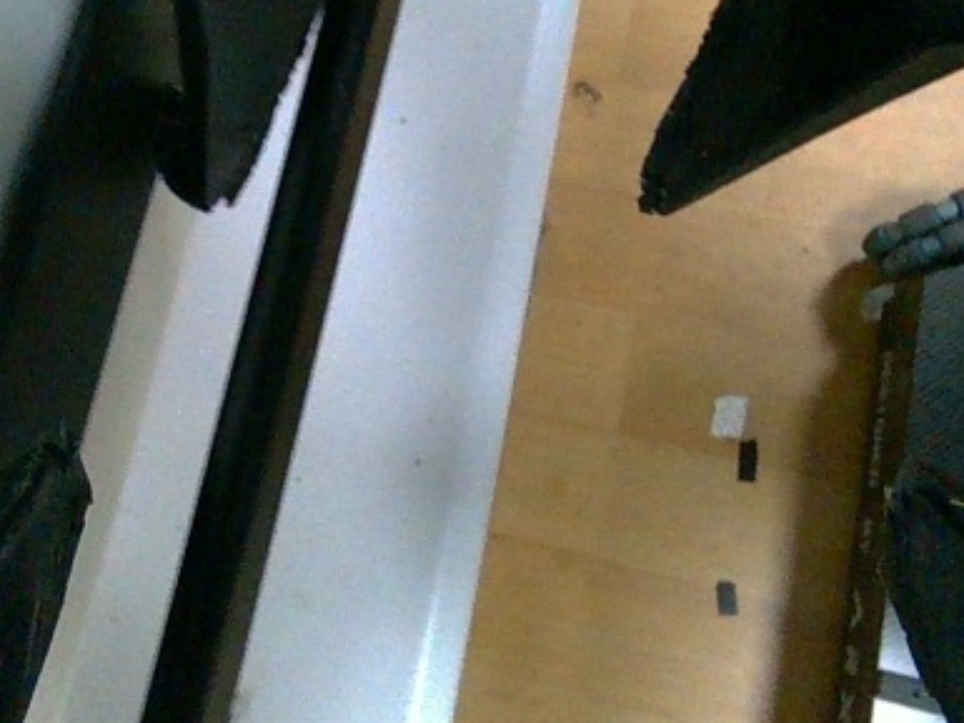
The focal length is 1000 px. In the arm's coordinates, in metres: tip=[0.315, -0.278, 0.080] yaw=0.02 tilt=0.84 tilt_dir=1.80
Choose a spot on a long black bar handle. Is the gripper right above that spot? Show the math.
Long black bar handle: at (266, 401)
Where the gripper would land: (580, 531)
Error right in the picture ≈ -0.022 m
Error up in the picture ≈ 0.005 m
Picture right, in the arm's axes = (cos(yaw), sin(yaw)) = (cos(0.02), sin(0.02)) = (1.000, 0.020)
Picture up, in the arm's axes = (-sin(yaw), cos(yaw)) = (-0.020, 1.000)
Move = error right × picture right + error up × picture up = -0.022 × (1.000, 0.020) + 0.005 × (-0.020, 1.000) = (-0.022, 0.005) m
New position = tip + move = (0.315, -0.278) + (-0.022, 0.005) = (0.293, -0.273) m
Length of the move = √((-0.022)² + 0.005²) = 0.023 m
Lined up (within 0.02 m)? 0.023 ≥ 0.02, so no
